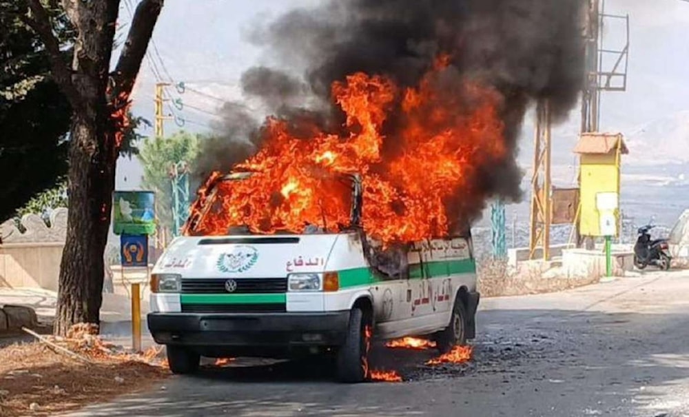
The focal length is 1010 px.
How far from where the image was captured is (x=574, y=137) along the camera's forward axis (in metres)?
36.8

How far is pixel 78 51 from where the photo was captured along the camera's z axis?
11.3 m

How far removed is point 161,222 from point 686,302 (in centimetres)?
3242

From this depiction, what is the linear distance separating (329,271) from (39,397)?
2.76 metres

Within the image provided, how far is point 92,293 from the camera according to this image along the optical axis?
37.8 ft

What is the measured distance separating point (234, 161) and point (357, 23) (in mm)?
2495

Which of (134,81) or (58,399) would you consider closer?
(58,399)

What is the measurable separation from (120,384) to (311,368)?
6.86 ft

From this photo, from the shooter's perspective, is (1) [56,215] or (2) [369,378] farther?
(1) [56,215]

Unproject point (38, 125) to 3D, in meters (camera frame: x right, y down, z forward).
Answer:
(-4.34, -1.18, 14.29)

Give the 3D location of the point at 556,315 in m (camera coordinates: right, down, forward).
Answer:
(3.45, 1.74, 16.42)

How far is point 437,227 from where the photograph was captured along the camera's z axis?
445 inches

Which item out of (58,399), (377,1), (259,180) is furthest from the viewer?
(377,1)

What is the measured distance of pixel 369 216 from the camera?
10.2 m

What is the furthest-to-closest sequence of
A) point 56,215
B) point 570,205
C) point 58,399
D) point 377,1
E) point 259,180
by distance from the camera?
point 570,205 > point 56,215 > point 377,1 > point 259,180 > point 58,399

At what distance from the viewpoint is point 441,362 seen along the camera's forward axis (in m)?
11.1

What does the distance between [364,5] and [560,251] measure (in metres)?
20.7

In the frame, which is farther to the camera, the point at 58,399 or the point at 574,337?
the point at 574,337

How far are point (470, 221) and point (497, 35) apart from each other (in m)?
2.39

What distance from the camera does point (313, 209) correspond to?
10102mm

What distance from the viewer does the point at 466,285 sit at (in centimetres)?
1218

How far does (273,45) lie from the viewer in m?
13.5

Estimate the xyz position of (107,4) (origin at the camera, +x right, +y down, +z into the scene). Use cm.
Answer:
(-268, -231, 1144)
